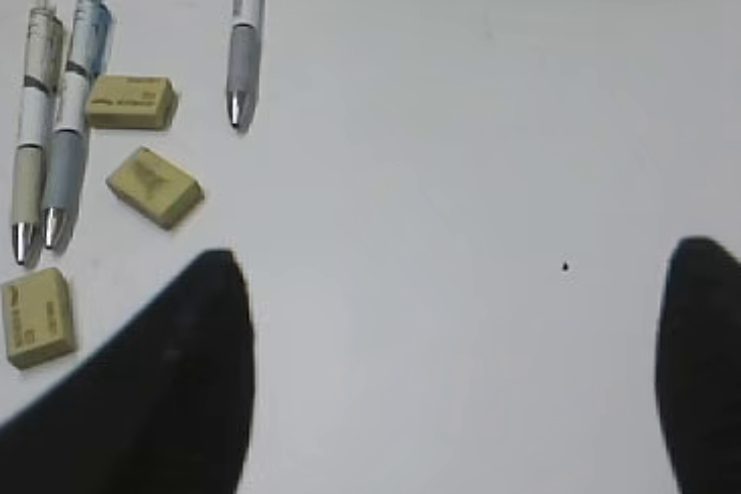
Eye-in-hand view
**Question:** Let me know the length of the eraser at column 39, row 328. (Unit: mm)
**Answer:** 32 millimetres

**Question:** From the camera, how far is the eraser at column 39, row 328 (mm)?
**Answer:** 356 millimetres

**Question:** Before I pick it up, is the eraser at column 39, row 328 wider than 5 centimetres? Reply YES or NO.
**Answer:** NO

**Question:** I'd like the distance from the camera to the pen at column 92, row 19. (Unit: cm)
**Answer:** 45 centimetres

